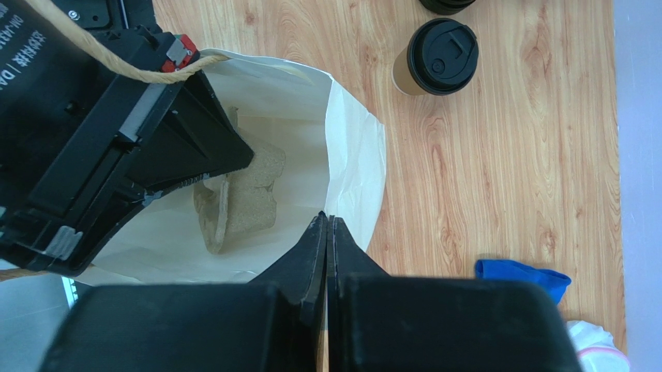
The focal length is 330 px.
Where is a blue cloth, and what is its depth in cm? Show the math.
Position in the image: (493, 269)
Edge pixels: (476, 261), (565, 290)
Apparent size = √((565 − 476)² + (290 − 261)²) = 94 px
Physical size ≈ 15.2 cm
Distance from the camera = focal length × physical size / apparent size = 330 × 15.2 / 94 = 53.4 cm
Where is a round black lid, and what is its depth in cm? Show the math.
Position in the image: (445, 44)
Edge pixels: (408, 56), (477, 56)
Apparent size = 477 − 408 = 69 px
Physical size ≈ 8.2 cm
Distance from the camera = focal length × physical size / apparent size = 330 × 8.2 / 69 = 39.2 cm
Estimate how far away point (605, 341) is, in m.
0.56
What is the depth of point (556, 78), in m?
0.54
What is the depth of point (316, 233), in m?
0.12
